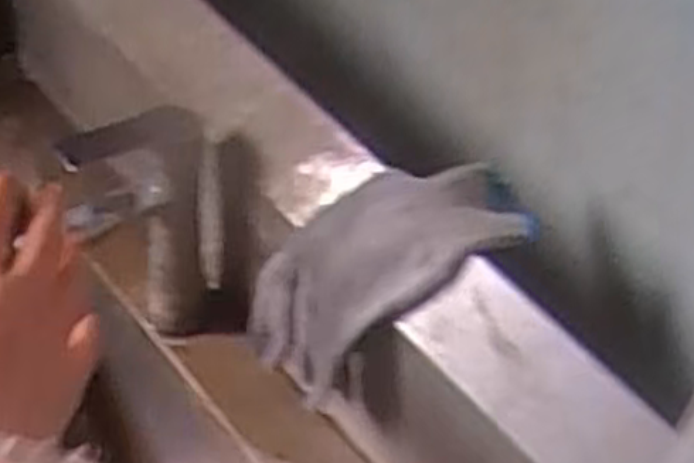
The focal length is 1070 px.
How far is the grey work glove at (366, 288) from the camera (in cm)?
57.2
